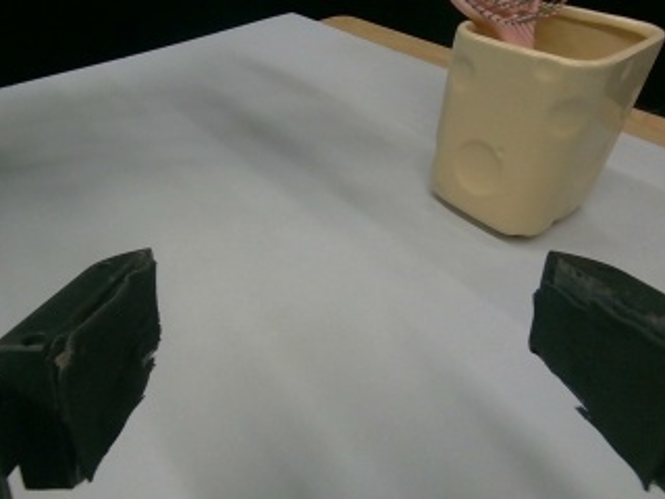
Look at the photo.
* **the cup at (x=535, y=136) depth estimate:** 23 centimetres
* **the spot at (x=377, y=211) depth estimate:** 30 centimetres
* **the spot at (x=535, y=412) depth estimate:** 20 centimetres
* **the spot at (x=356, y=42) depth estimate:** 54 centimetres
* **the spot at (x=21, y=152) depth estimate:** 36 centimetres
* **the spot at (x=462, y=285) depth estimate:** 26 centimetres
